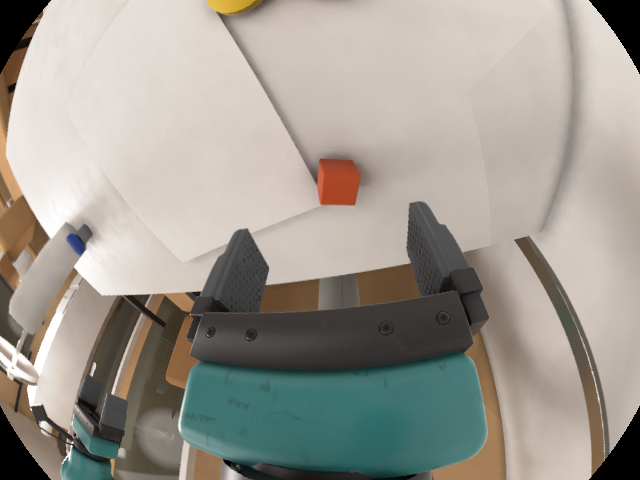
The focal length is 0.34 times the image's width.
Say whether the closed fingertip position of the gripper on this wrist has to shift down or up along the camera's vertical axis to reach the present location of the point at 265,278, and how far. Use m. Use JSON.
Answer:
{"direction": "down", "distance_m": 0.026}

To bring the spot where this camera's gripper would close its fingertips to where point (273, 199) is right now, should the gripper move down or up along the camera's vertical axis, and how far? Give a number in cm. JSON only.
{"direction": "up", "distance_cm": 4.4}

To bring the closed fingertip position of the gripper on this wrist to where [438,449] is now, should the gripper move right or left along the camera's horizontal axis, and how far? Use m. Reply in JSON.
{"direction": "right", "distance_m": 0.021}

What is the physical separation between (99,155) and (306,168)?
0.300m

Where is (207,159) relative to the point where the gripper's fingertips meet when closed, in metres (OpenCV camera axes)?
(-0.125, -0.085, 0.066)

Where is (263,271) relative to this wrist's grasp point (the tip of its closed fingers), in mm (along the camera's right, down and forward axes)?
(-44, 21, 8)

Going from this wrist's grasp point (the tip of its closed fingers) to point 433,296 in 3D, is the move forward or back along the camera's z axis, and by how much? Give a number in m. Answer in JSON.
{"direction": "back", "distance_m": 0.070}

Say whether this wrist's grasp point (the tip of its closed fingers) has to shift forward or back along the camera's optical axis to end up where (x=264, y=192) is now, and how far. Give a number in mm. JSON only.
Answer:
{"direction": "forward", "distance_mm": 95}

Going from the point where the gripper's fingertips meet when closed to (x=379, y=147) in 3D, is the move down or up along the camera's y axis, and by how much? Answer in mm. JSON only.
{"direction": "up", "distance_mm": 89}

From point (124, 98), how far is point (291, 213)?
25.3cm

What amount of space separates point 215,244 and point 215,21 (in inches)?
10.63

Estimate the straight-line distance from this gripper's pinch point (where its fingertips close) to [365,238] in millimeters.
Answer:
151

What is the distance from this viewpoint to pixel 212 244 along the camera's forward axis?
0.920ft

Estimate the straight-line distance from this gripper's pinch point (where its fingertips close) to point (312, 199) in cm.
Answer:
11.1

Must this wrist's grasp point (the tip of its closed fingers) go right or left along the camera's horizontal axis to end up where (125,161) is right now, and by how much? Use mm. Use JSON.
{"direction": "left", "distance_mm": 257}

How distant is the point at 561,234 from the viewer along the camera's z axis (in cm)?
19.4

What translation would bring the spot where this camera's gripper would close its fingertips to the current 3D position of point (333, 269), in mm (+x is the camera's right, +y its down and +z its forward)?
(13, 44, 184)

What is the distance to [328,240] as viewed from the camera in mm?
277

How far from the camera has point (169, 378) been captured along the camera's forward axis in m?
0.714

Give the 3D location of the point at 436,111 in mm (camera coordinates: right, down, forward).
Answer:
(111, -122, 161)
